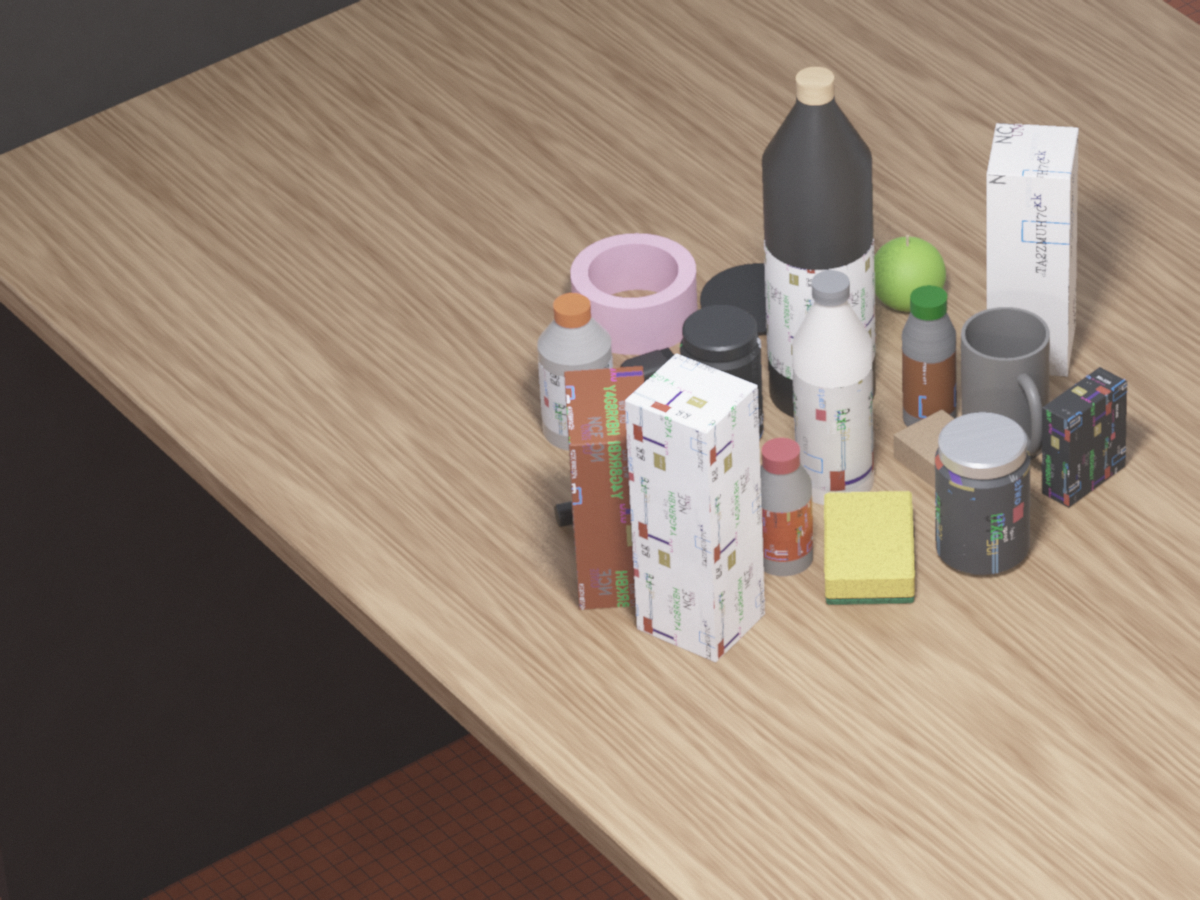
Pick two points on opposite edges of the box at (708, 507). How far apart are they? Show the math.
True size ≈ 10.0 cm
Edges: (631, 510), (760, 505)
Apparent size = sqrt((760 - 631)^2 + (510 - 505)^2) = 129 px
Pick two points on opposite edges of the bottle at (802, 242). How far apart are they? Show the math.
True size ≈ 8.7 cm
Edges: (764, 243), (873, 241)
Apparent size = sqrt((873 - 764)^2 + (243 - 241)^2) = 109 px
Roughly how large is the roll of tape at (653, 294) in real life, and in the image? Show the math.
True size ≈ 9.5 cm
Edges: (582, 294), (696, 294)
Apparent size = 696 - 582 = 114 px
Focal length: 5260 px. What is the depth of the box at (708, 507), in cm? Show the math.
Distance = focal length * true size / apparent size = 5260 * 10.0 / 129 = 407.8 cm
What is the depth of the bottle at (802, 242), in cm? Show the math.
Distance = focal length * true size / apparent size = 5260 * 8.7 / 109 = 419.8 cm
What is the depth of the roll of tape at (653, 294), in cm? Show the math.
Distance = focal length * true size / apparent size = 5260 * 9.5 / 114 = 438.3 cm
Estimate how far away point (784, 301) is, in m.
4.229
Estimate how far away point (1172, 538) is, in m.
4.157
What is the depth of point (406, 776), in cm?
536.0
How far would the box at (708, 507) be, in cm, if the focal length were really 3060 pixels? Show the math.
Distance = focal length * true size / apparent size = 3060 * 10.0 / 129 = 237.2 cm
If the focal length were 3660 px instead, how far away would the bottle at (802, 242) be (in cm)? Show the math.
Distance = focal length * true size / apparent size = 3660 * 8.7 / 109 = 292.1 cm
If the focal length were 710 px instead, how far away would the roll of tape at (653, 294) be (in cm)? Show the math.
Distance = focal length * true size / apparent size = 710 * 9.5 / 114 = 59.2 cm
